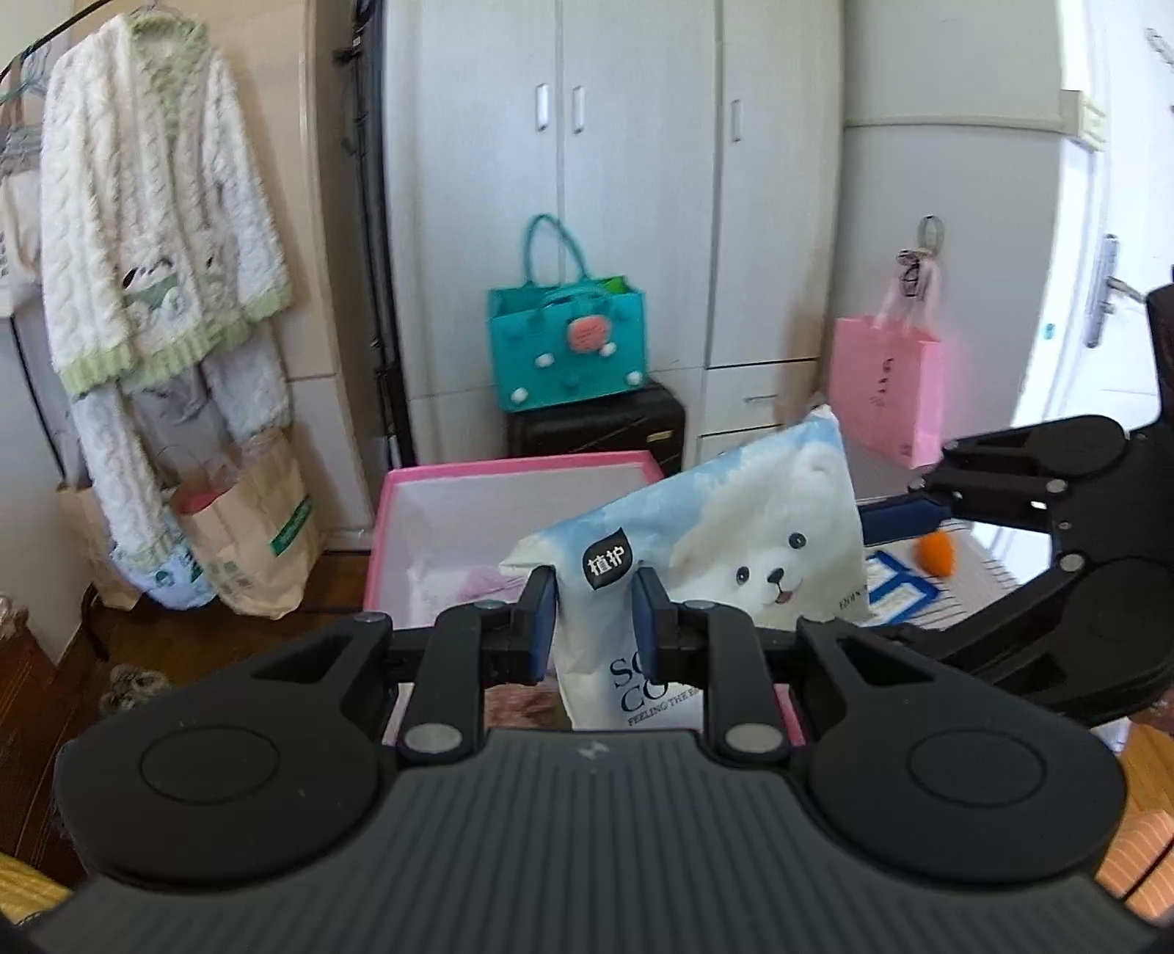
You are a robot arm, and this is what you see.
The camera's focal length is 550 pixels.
**Question:** What's the actual width across the teal bag located at [560, 343]? Tell me briefly.
**Answer:** I'd say 0.292 m.

**Question:** Give the depth of the pink paper bag located at [886, 389] relative to the camera. Tell me briefly.
**Answer:** It's about 1.034 m away.

